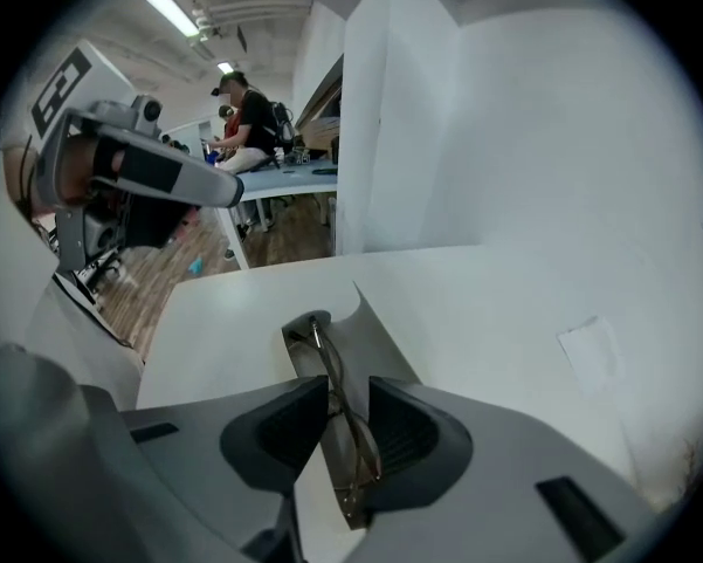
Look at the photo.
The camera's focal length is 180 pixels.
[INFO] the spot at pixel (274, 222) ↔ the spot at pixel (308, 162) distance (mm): 1065
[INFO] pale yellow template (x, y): Not in view
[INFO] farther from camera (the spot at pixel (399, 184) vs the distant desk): distant desk
